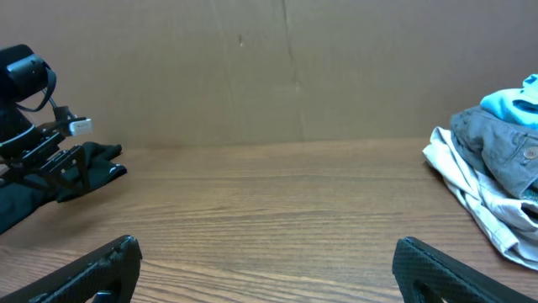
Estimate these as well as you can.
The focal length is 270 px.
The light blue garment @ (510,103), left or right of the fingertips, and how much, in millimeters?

Close to 318 millimeters right.

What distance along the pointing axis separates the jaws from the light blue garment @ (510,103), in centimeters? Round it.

About 28 centimeters along the axis.

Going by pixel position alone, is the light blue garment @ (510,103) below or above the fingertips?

In the photo, the light blue garment @ (510,103) is above the fingertips.

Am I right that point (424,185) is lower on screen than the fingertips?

No.

